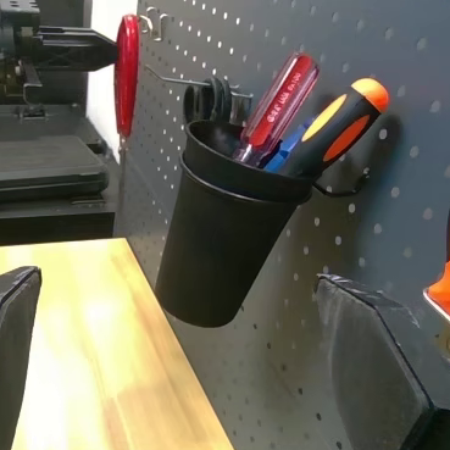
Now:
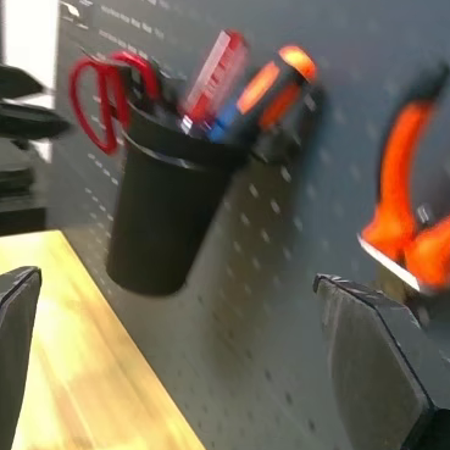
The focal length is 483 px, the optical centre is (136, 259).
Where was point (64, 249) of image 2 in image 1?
[126, 257]
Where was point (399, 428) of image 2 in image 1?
on the gripper
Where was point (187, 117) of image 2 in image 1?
[246, 143]
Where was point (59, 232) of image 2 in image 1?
[123, 240]
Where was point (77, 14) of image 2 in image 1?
[154, 26]
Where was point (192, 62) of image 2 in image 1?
[262, 81]
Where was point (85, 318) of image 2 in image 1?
[141, 330]
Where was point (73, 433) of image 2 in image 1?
[117, 446]
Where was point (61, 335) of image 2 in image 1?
[115, 346]
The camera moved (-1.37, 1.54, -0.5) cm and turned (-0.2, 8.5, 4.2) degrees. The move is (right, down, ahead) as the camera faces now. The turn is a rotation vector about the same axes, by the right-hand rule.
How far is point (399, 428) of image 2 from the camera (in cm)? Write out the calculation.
Match in image 1: it moves with the camera, so can't triangulate
Depth ~ 8.5 cm
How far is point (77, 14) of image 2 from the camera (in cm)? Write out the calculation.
Match in image 1: (154, 26)
Lens distortion: small
Without the rotation = (154, 26) rotated by (0.2, -8.5, -4.2) degrees = (65, 24)
Disparity in x = 65 - 77 = -12 px
Pixels from centre = 65 - 136 = -71 px
Depth = (focal length * move right - pixels from centre * move ahead) / disparity = (483 * (-1.37) - (-71) * (-0.5)) / (-12) = (-661.71 - 35.5) / (-12) = -697.21 / (-12) = 58.1 cm
